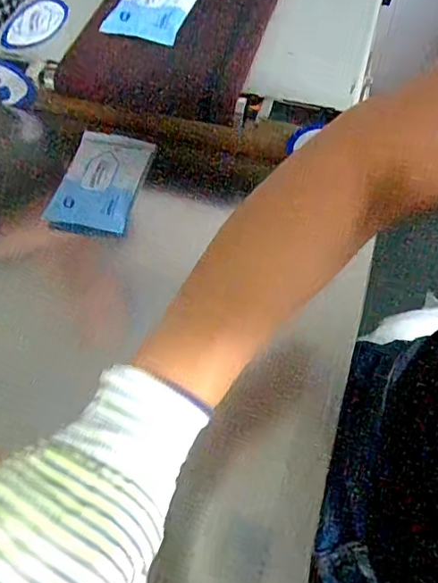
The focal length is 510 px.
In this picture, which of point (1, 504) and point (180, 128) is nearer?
point (1, 504)

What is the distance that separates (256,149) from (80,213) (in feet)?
0.722

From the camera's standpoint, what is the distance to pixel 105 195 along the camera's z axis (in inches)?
21.97

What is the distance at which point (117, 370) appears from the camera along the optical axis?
0.266 m

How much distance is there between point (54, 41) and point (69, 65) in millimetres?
43

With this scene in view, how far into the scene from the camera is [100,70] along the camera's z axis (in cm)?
61.5

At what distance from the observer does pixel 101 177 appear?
1.887ft

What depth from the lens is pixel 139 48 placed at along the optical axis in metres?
0.595

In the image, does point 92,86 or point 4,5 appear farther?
point 4,5

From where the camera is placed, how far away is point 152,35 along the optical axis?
59.0 cm

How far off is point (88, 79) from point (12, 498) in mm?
545

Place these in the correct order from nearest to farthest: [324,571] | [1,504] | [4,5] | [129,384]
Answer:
[1,504]
[129,384]
[324,571]
[4,5]

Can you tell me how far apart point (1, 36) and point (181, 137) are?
0.254 m

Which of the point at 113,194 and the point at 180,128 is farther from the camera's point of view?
the point at 180,128

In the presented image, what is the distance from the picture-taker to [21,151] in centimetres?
93.7

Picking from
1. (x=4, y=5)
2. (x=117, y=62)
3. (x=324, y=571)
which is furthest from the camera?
(x=4, y=5)

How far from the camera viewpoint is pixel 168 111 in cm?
62.7

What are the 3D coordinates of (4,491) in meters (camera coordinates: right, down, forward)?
(-0.087, 0.081, 0.209)

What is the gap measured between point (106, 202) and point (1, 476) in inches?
15.10

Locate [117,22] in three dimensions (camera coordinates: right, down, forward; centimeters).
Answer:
(-11.9, -31.6, 58.9)

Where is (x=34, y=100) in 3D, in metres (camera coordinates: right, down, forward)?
(-0.240, -0.249, 0.655)

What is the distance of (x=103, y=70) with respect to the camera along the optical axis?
61.4 centimetres

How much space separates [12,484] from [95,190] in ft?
1.322
